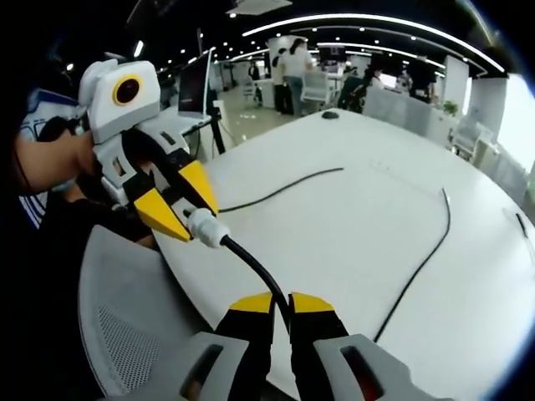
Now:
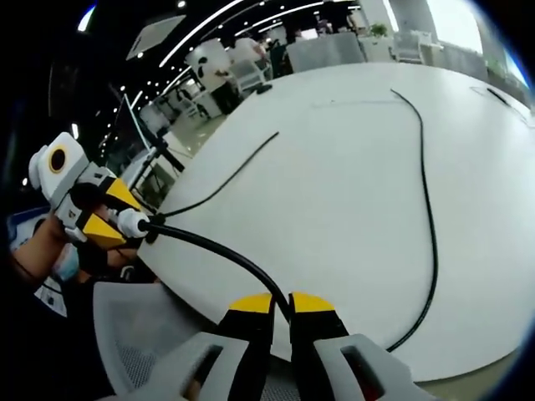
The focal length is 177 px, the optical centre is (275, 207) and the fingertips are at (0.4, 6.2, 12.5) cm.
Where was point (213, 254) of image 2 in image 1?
[238, 258]
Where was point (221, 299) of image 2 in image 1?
[222, 298]
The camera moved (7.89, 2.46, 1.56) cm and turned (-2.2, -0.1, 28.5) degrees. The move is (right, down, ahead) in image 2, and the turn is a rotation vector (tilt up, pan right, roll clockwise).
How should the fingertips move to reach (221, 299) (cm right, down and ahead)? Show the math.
In image 1: (222, 298)
Lens distortion: too large to triangulate
Depth ≈ 23.6 cm
Right of the camera ≈ -8.2 cm
Down from the camera ≈ 14.0 cm
Offset = (right, down, depth) − fingertips = (-8.2, 14.0, 23.6) − (0.4, 6.2, 12.5) = (-8.6, 7.8, 11.1) cm
Between the fingers? no
